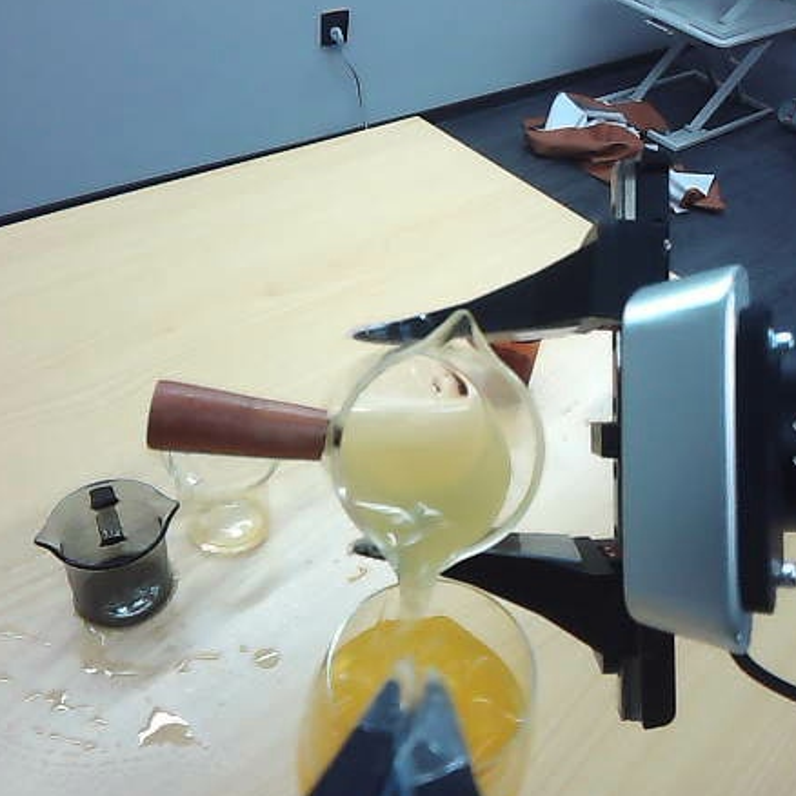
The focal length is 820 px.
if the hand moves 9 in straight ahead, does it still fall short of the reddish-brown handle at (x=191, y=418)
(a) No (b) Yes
a
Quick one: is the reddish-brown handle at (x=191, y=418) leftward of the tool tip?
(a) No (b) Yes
b
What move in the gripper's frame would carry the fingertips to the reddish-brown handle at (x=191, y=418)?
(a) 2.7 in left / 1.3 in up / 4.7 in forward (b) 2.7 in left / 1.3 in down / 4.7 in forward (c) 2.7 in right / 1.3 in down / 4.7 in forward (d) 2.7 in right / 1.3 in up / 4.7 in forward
b
